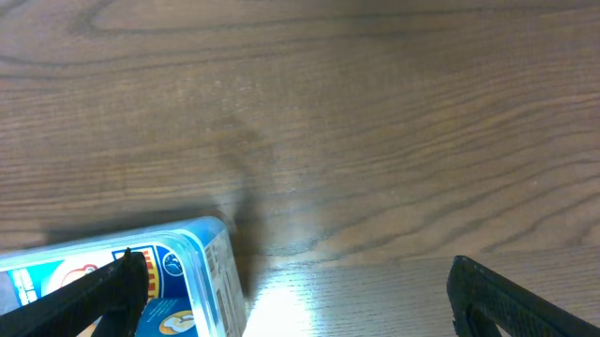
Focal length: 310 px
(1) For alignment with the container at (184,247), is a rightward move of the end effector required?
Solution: no
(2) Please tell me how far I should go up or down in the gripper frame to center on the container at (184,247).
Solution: 0.051 m down
